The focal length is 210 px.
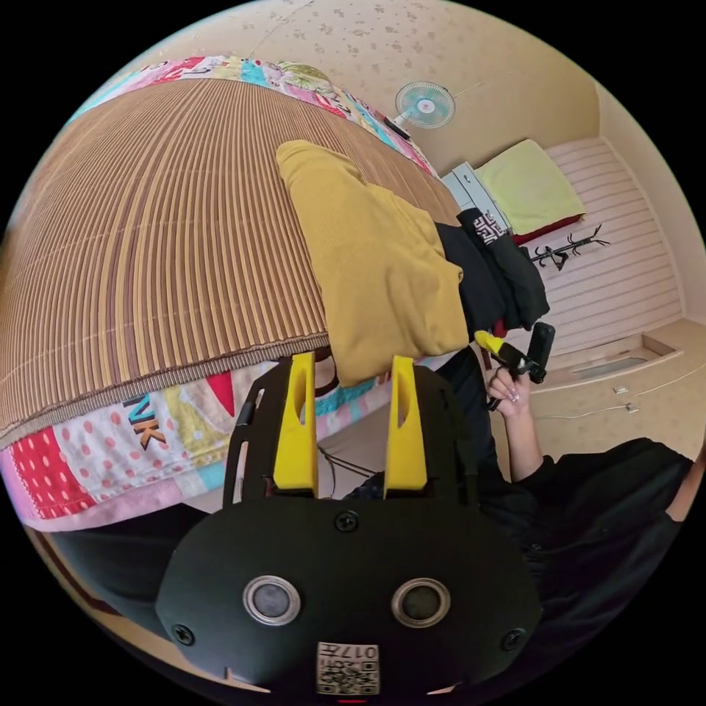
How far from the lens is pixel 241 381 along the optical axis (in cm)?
18.2

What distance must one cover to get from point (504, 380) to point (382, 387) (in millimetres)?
230

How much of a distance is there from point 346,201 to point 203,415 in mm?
301

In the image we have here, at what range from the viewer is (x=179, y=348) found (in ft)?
0.468

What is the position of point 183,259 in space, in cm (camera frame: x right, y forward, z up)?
(-17.3, 14.9, 10.1)

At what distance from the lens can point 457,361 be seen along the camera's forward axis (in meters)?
0.572

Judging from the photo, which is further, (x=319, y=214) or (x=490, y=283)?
(x=490, y=283)

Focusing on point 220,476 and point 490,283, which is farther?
point 490,283

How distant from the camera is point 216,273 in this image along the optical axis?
0.567 feet

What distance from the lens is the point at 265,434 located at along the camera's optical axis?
0.075 m

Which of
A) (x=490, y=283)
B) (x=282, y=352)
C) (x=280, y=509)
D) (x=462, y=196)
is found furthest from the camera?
(x=462, y=196)

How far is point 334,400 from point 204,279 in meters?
0.213

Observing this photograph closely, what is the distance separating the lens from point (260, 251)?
0.207m

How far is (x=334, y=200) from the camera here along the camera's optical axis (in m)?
0.224

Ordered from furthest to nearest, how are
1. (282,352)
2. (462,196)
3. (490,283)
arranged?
(462,196) → (490,283) → (282,352)

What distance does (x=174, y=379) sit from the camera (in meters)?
0.137

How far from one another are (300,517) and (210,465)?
20.7cm

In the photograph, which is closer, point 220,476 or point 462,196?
point 220,476

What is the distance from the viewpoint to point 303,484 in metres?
0.061

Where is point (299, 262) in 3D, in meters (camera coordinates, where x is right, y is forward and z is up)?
(-0.072, 0.240, 0.126)

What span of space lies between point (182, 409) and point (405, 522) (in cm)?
19.5

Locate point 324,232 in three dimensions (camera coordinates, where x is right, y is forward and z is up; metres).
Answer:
(-0.040, 0.228, 0.162)

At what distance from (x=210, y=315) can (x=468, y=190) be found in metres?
2.995
